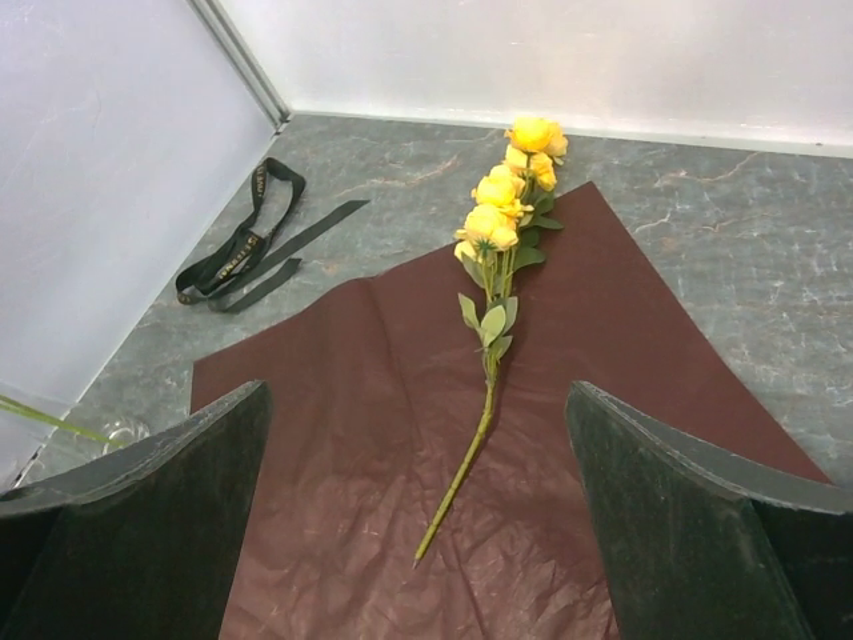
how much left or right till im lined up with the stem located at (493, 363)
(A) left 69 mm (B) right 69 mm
B
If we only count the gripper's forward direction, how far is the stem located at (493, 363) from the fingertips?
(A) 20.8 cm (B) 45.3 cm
A
